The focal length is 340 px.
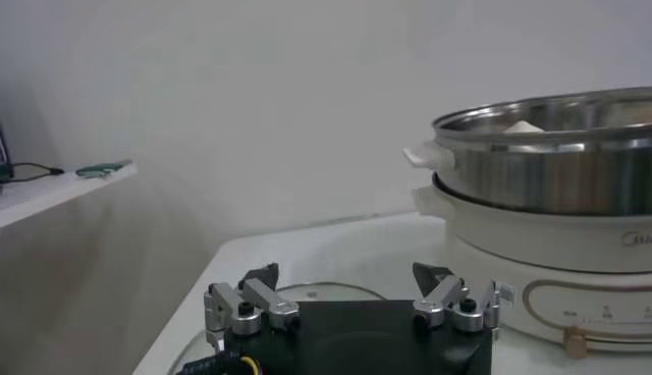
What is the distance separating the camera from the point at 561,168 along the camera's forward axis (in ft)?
0.887

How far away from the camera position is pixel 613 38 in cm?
62.4

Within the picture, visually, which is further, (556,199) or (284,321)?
(556,199)

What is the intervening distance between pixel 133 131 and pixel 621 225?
0.781 m

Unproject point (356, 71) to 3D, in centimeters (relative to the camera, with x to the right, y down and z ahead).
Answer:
(5.2, -23.0, 64.8)

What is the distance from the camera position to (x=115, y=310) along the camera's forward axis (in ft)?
2.646

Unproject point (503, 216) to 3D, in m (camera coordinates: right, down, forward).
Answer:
(0.164, 0.024, 0.313)

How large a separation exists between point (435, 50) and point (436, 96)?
85 millimetres

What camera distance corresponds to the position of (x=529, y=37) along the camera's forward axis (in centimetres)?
62.4

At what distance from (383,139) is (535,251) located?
0.418 m

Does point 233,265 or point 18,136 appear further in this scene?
point 18,136

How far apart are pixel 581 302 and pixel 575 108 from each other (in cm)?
29.5

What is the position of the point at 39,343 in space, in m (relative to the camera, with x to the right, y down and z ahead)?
(-0.729, 0.384, 0.834)

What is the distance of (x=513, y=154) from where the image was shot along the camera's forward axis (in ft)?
0.952

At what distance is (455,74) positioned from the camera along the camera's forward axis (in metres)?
0.647

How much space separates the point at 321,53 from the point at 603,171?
1.670ft

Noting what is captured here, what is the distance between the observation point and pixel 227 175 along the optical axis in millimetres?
712

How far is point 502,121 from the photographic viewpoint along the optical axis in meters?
0.477

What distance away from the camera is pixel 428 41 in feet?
2.065

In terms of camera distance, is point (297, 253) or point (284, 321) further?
point (297, 253)

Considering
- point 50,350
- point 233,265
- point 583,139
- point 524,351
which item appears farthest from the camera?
point 50,350

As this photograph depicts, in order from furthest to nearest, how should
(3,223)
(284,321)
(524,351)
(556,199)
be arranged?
(3,223) → (524,351) → (556,199) → (284,321)

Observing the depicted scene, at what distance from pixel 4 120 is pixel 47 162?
11.0cm
